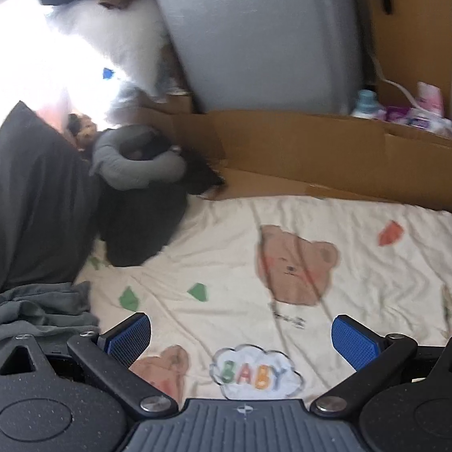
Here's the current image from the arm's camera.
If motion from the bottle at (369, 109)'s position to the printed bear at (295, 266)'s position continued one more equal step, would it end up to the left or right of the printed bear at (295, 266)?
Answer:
Left.
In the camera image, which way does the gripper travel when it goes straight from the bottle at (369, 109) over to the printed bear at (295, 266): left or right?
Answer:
Left.
